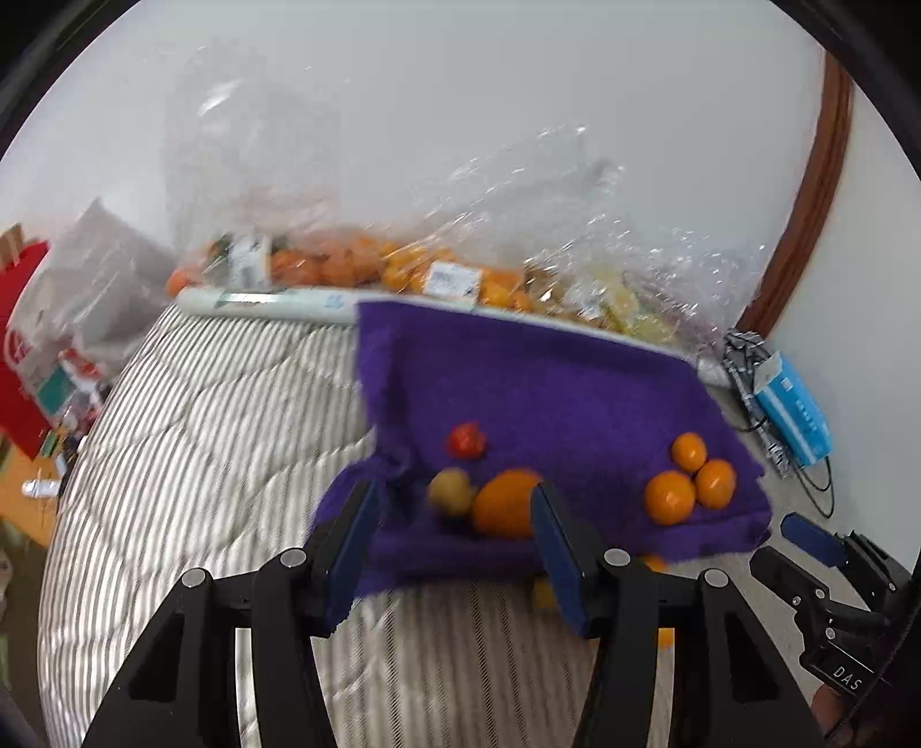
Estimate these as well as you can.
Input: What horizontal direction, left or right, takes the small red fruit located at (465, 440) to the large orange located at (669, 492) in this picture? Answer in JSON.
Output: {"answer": "right"}
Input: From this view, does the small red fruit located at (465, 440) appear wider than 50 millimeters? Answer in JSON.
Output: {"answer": false}
